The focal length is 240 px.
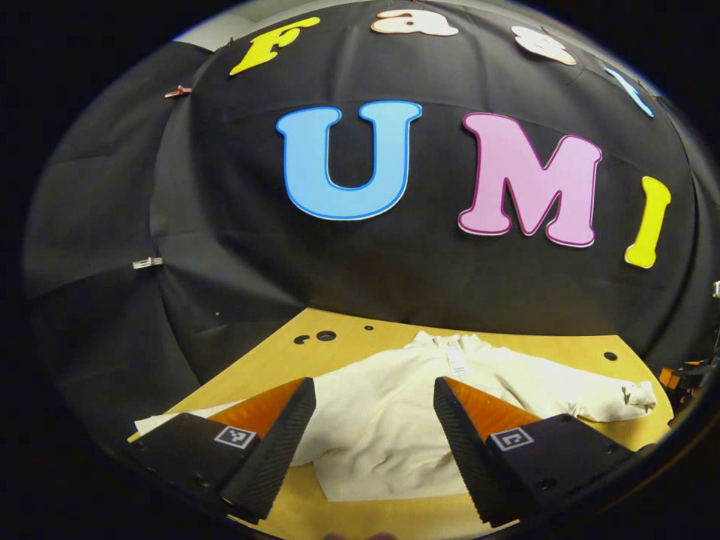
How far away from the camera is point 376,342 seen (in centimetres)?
56.1

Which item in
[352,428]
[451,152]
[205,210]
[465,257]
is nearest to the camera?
[352,428]

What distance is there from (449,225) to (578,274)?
13.35 inches

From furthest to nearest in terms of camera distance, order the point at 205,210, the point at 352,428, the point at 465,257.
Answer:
the point at 205,210 > the point at 465,257 > the point at 352,428

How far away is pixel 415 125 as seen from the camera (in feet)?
1.290

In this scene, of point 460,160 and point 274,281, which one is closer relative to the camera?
point 460,160

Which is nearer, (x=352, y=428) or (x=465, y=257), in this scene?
(x=352, y=428)

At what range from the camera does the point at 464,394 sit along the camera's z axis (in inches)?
4.50

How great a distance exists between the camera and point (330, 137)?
17.67 inches

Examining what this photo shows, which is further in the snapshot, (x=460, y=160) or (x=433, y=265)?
(x=433, y=265)

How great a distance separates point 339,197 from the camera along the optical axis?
1.653 feet

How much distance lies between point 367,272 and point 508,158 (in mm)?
443

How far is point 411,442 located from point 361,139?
2.061 ft

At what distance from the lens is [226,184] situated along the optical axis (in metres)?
0.578

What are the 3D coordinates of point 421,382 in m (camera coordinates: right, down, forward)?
(0.109, 0.232, 0.380)

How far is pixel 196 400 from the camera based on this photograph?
0.328 meters

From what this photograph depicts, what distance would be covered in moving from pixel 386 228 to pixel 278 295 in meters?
0.420

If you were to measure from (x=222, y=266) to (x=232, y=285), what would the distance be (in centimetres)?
7.5

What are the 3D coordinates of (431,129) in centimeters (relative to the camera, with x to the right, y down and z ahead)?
(13.6, -32.1, 38.8)

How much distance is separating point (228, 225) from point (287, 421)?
69.7 centimetres

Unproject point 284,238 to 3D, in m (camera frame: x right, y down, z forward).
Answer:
(-0.201, -0.096, 0.613)

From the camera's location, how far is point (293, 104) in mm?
431

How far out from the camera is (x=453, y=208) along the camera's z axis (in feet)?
1.464
